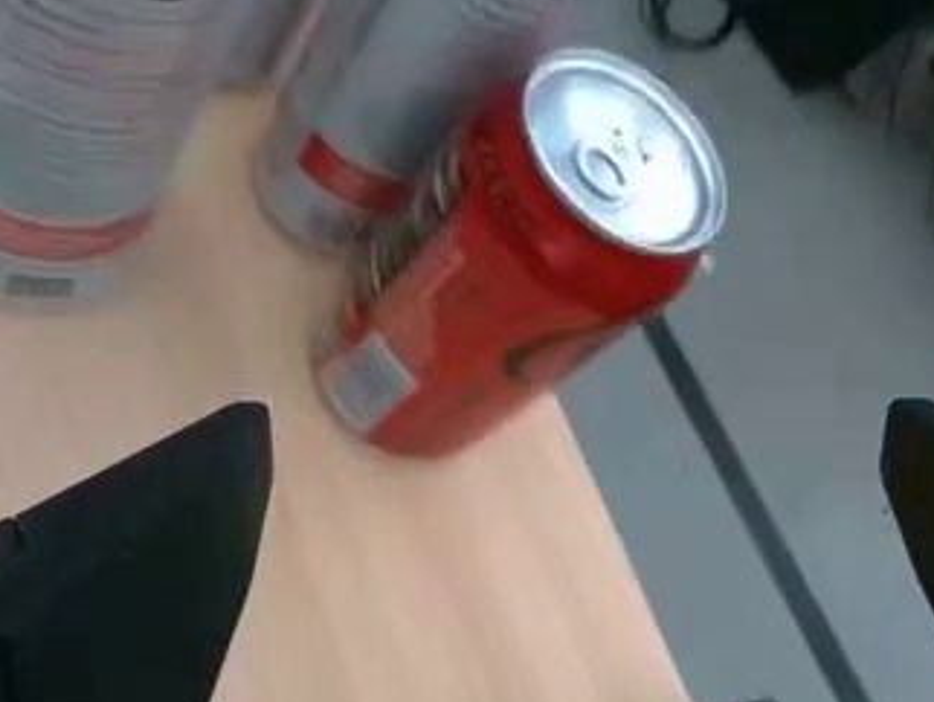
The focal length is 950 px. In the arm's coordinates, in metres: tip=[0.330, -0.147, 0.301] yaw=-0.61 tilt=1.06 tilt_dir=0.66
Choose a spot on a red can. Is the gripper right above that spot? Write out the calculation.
Red can: pixel (523, 253)
Going straight down, the gripper lands at: (225, 700)
Error right in the picture ≈ 0.023 m
Error up in the picture ≈ 0.071 m
Picture right, in the arm's axes = (cos(yaw), sin(yaw)) = (cos(-0.61), sin(-0.61)) = (0.820, -0.573)
Picture up, in the arm's axes = (-sin(yaw), cos(yaw)) = (0.573, 0.820)
Move = error right × picture right + error up × picture up = 0.023 × (0.820, -0.573) + 0.071 × (0.573, 0.820) = (0.060, 0.045) m
New position = tip + move = (0.330, -0.147) + (0.060, 0.045) = (0.390, -0.102) m
Length of the move = √(0.060² + 0.045²) = 0.075 m
Lined up (within 0.02 m)? 0.075 ≥ 0.02, so no
